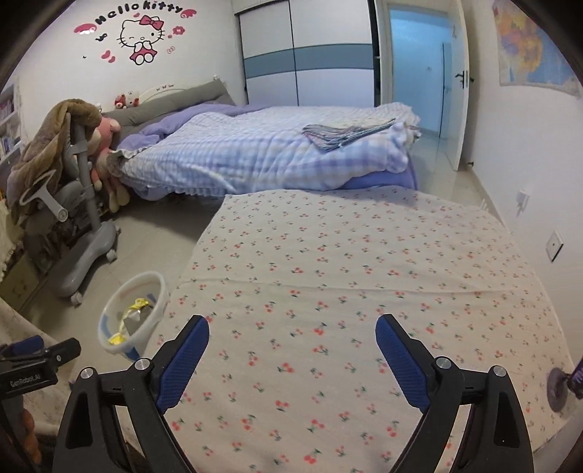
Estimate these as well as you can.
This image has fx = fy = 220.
What's the z-distance of the bed at (262, 152) from the camera? Round it. Answer: 62 cm
Pixel (306, 390) is how far from the camera? Round it. Answer: 21 cm
Could you work out the distance between the bed at (262, 152) and pixel (189, 114)? Round it. Answer: 119 cm
how far away is the cherry-print tabletop at (364, 261) from the camera in this shot
Round it. Answer: 35 cm
As seen in the photo, which lies farther from the camera: pixel (322, 355) or pixel (147, 268)? Answer: Pixel (147, 268)
Report the depth value at pixel (430, 208). Round it. Answer: 46 cm
